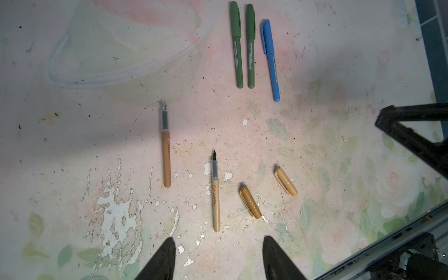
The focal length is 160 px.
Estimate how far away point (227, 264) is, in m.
0.266
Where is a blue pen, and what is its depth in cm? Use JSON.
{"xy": [266, 33], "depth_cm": 28.6}
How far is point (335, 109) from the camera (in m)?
0.329
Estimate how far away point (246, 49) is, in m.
0.286
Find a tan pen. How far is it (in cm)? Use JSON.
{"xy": [165, 130], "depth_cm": 24.3}
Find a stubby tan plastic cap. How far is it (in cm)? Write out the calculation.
Location: (283, 180)
Endpoints: (275, 169), (294, 195)
Apparent size = √((294 - 275)² + (195 - 169)²) = 32 px
Actual size ≈ 5.8 cm
Distance from the camera = focal length · actual size / apparent size = 160 · 5.8 / 32 = 29.0 cm
